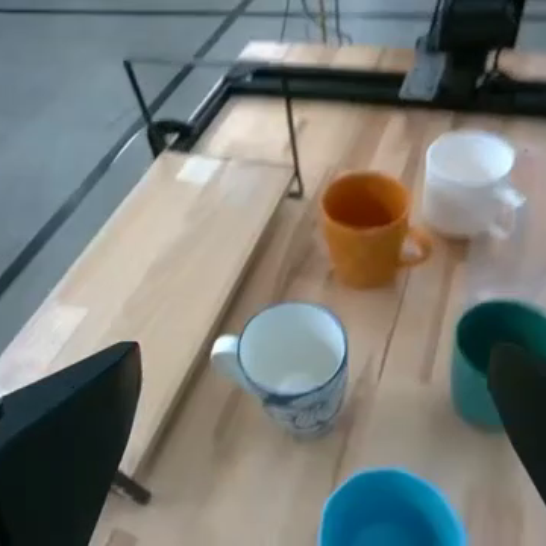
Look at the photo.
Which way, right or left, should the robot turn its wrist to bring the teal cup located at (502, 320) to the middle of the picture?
Right
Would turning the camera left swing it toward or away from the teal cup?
Away from
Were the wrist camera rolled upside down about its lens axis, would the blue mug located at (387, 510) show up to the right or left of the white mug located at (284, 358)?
Left
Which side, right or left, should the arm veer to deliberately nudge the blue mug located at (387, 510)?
Right
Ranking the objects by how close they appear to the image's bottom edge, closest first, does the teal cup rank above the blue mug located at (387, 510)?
No
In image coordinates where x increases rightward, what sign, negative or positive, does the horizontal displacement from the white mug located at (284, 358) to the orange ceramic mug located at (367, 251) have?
Positive
